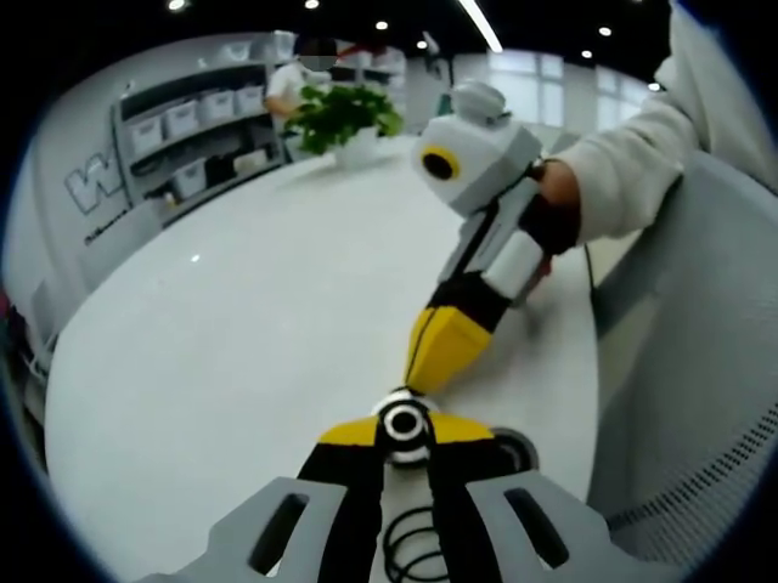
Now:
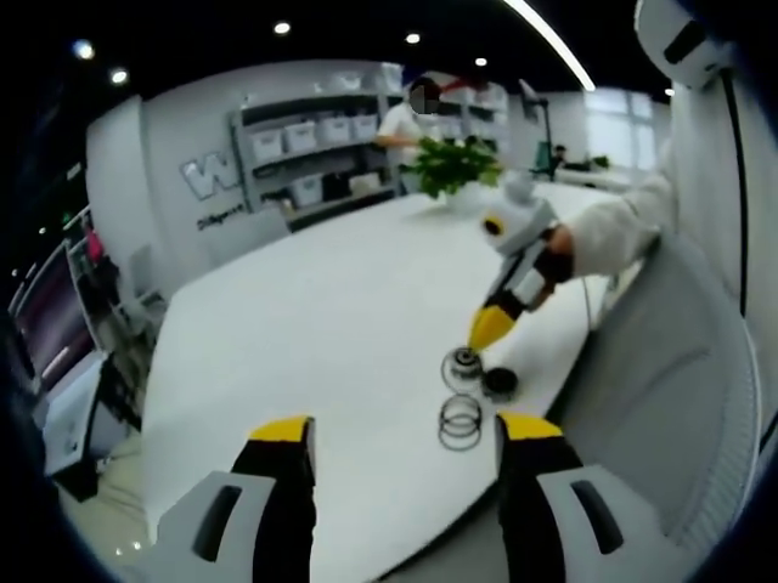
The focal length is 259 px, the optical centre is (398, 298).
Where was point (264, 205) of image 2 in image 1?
[147, 205]
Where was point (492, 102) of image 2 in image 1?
[390, 65]
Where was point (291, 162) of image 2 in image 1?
[171, 149]
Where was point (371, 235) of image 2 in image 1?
[243, 210]
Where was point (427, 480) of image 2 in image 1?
out of view
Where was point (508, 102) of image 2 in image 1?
[407, 65]
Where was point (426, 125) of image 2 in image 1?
[316, 83]
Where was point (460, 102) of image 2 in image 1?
[354, 67]
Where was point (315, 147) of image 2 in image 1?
[196, 128]
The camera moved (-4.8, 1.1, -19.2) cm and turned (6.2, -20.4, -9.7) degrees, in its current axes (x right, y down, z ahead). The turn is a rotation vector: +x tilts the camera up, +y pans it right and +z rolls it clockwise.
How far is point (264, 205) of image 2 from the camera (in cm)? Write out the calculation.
Same point in image 1: (147, 205)
Lens distortion: too large to triangulate
Depth ≈ 210.7 cm
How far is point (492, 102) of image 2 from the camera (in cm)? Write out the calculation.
Same point in image 1: (390, 65)
Lens distortion: too large to triangulate
Depth ≈ 316.3 cm
